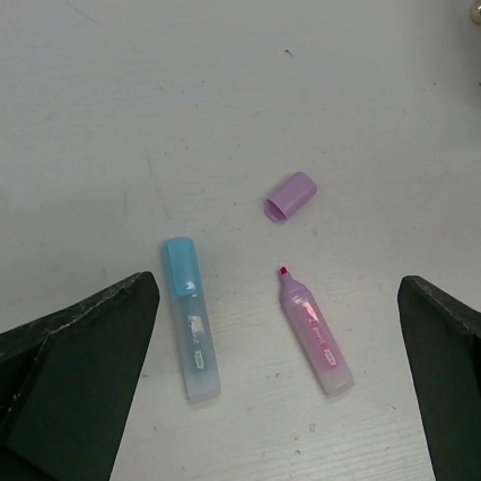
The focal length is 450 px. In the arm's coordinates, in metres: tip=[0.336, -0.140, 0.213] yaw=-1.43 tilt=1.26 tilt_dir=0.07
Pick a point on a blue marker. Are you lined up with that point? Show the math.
Blue marker: at (195, 348)
Spot straight below the gripper: (223, 349)
Offset right in the picture: about -0.020 m
Offset up in the picture: about -0.001 m
Picture right, in the arm's axes = (cos(yaw), sin(yaw)) = (cos(-1.43), sin(-1.43)) = (0.140, -0.990)
Picture up, in the arm's axes = (-sin(yaw), cos(yaw)) = (0.990, 0.140)
Move = offset right * picture right + offset up * picture up = -0.020 * (0.140, -0.990) + (-0.001) * (0.990, 0.140) = (-0.004, 0.020) m
Target = tip + move = (0.336, -0.140) + (-0.004, 0.020) = (0.332, -0.120) m
Length of the move = sqrt((-0.004)^2 + 0.020^2) = 0.02040 m
Lined up (within 0.02 m)? 0.02040 >= 0.02, so no
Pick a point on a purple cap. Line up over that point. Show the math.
Purple cap: at (298, 187)
Spot straight below the gripper: (223, 349)
Offset right in the picture: about 0.050 m
Offset up in the picture: about 0.127 m
Picture right, in the arm's axes = (cos(yaw), sin(yaw)) = (cos(-1.43), sin(-1.43)) = (0.140, -0.990)
Picture up, in the arm's axes = (-sin(yaw), cos(yaw)) = (0.990, 0.140)
Move = offset right * picture right + offset up * picture up = 0.050 * (0.140, -0.990) + 0.127 * (0.990, 0.140) = (0.133, -0.032) m
Target = tip + move = (0.336, -0.140) + (0.133, -0.032) = (0.469, -0.172) m
Length of the move = sqrt(0.133^2 + (-0.032)^2) = 0.137 m
Lined up before the move (within 0.02 m)? 0.137 >= 0.02, so no
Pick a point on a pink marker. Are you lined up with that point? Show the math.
Pink marker: at (298, 304)
Spot straight below the gripper: (223, 349)
Offset right in the picture: about 0.053 m
Offset up in the picture: about 0.034 m
Picture right, in the arm's axes = (cos(yaw), sin(yaw)) = (cos(-1.43), sin(-1.43)) = (0.140, -0.990)
Picture up, in the arm's axes = (-sin(yaw), cos(yaw)) = (0.990, 0.140)
Move = offset right * picture right + offset up * picture up = 0.053 * (0.140, -0.990) + 0.034 * (0.990, 0.140) = (0.041, -0.048) m
Target = tip + move = (0.336, -0.140) + (0.041, -0.048) = (0.377, -0.188) m
Length of the move = sqrt(0.041^2 + (-0.048)^2) = 0.063 m
Lined up (within 0.02 m)? 0.063 >= 0.02, so no
